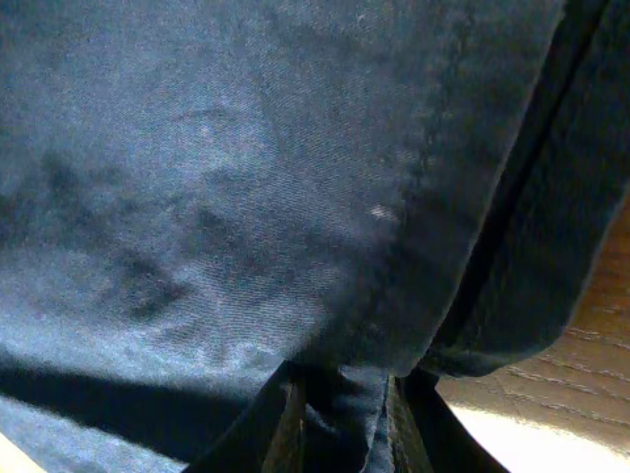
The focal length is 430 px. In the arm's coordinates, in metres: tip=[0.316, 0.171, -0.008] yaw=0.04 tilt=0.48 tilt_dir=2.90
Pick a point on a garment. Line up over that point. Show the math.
Garment: at (238, 237)
Spot straight below the gripper: (345, 391)
Offset right in the picture: about -0.033 m
Offset up in the picture: about 0.029 m
Picture right, in the arm's axes = (cos(yaw), sin(yaw)) = (cos(0.04), sin(0.04)) = (0.999, 0.040)
Picture up, in the arm's axes = (-sin(yaw), cos(yaw)) = (-0.040, 0.999)
Move = offset right * picture right + offset up * picture up = -0.033 * (0.999, 0.040) + 0.029 * (-0.040, 0.999) = (-0.034, 0.028) m
New position = tip + move = (0.316, 0.171) + (-0.034, 0.028) = (0.282, 0.199) m
Distance to move = sqrt((-0.034)^2 + 0.028^2) = 0.044 m
Lined up to begin with (within 0.02 m)? 0.044 >= 0.02, so no
